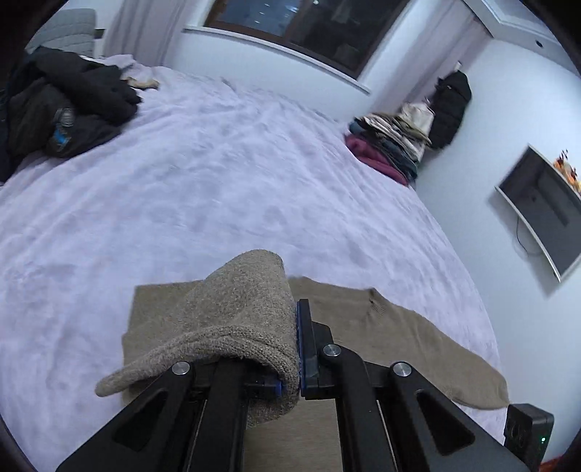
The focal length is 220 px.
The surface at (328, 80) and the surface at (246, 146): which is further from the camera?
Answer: surface at (328, 80)
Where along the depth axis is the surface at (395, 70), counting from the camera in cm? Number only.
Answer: 122.7
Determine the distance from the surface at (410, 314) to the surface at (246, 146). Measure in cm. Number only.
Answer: 52.4
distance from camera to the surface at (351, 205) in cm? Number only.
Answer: 50.3
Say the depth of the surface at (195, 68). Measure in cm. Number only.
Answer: 112.6
